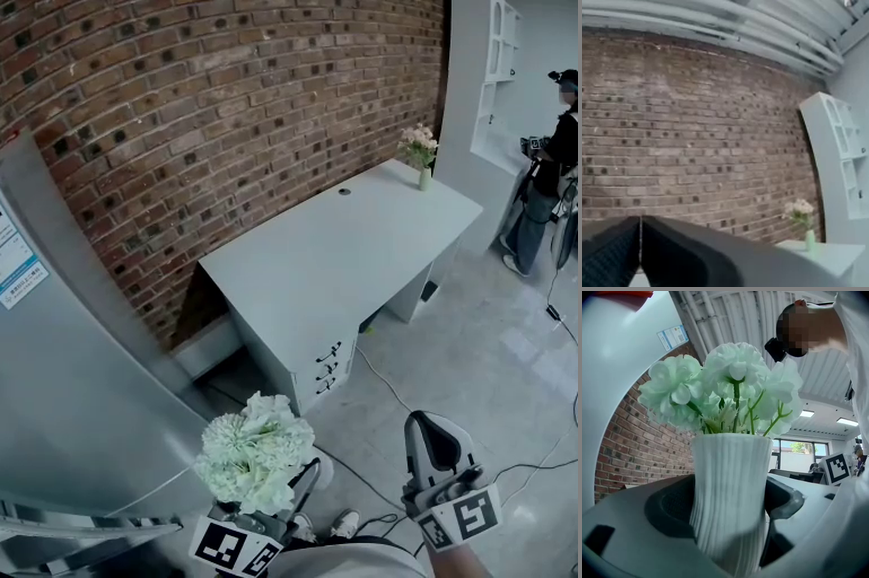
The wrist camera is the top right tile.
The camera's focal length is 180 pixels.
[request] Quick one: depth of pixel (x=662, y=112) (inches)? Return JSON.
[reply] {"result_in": 44}
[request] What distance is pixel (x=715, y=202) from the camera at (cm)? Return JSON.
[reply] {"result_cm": 115}
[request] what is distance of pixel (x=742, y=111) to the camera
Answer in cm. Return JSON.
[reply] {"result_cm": 154}
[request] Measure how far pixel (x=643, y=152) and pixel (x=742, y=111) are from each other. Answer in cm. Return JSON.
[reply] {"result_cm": 90}
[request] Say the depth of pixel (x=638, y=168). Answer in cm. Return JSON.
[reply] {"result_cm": 92}
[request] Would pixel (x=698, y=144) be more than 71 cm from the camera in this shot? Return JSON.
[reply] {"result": true}
